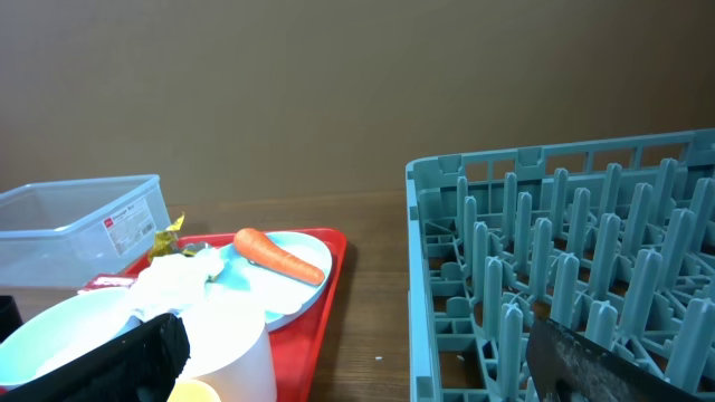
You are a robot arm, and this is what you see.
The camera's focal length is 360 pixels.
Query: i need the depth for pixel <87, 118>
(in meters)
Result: The depth is 0.669m.
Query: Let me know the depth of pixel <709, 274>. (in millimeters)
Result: Pixel <709, 274> sits about 312mm away.
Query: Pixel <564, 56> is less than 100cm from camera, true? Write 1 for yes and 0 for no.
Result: 1
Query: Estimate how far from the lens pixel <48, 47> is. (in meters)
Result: Estimated at 0.618m.
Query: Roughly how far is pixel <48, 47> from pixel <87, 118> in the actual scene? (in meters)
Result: Close to 0.126m.
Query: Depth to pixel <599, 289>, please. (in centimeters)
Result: 31.6cm or so.
